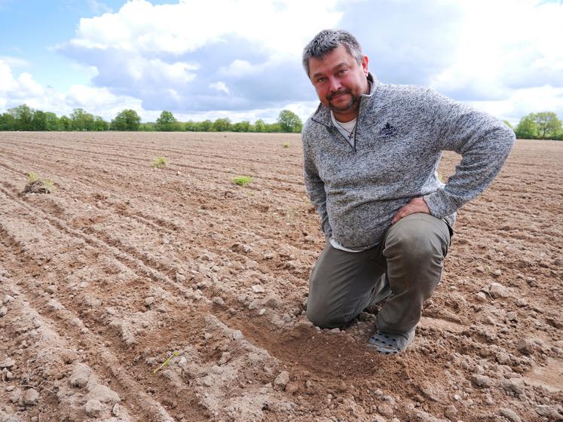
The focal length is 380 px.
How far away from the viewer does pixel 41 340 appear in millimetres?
2461

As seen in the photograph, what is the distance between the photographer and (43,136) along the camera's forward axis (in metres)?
28.5

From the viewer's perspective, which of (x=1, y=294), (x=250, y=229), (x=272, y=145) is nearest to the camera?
(x=1, y=294)

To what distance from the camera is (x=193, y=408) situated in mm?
1979

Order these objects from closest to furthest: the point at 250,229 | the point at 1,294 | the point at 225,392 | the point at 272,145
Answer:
the point at 225,392 → the point at 1,294 → the point at 250,229 → the point at 272,145

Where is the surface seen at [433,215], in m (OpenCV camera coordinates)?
(0.93, 0.03, 2.32)

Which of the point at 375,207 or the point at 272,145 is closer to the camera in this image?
the point at 375,207

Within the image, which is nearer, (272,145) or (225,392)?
(225,392)

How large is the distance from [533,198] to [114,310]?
6042 millimetres

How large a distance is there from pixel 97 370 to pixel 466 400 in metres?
2.07

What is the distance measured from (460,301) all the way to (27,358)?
9.81 ft

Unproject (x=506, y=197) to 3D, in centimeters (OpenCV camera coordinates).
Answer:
(352, -21, 591)

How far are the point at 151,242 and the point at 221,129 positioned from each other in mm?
77992

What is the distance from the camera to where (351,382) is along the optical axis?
2096 mm

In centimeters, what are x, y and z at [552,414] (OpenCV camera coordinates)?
(134, 101, 188)

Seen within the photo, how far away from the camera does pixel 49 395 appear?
6.77 ft

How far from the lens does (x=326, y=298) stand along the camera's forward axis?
2561 mm

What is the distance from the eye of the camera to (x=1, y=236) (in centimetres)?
423

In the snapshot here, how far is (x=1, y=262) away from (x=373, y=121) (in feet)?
11.9

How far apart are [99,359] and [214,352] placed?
70 centimetres

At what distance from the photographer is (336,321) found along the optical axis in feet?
8.48

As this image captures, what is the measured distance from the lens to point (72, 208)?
5160mm

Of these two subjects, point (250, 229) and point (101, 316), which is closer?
point (101, 316)
